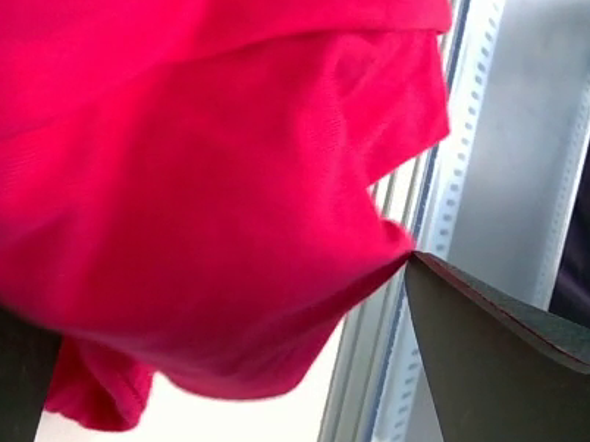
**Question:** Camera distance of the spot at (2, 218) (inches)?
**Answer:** Somewhere near 3.1 in.

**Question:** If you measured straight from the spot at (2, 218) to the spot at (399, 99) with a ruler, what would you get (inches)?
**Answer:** About 5.4 in apart.

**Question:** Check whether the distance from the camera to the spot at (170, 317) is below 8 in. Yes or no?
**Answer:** yes

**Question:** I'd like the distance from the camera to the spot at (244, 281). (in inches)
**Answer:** I'd say 4.3 in.

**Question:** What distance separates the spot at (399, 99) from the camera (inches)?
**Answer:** Roughly 7.3 in from the viewpoint.

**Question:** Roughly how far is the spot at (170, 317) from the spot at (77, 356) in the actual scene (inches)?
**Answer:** I'd say 2.5 in.

